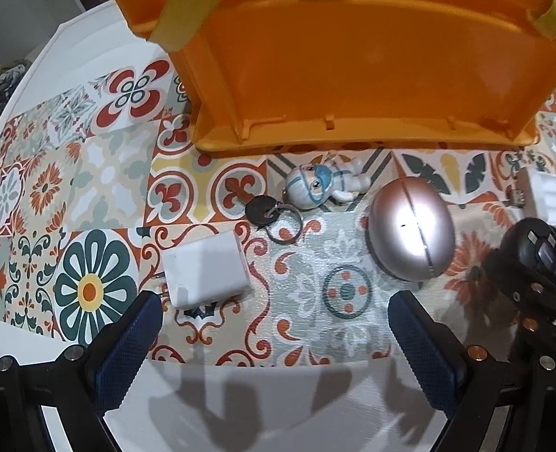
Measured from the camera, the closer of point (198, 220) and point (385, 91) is point (385, 91).
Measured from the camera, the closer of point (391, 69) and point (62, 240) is point (391, 69).
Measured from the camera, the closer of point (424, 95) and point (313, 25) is point (313, 25).
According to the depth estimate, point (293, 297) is 7 inches from the camera.
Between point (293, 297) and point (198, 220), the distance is 3 inches.
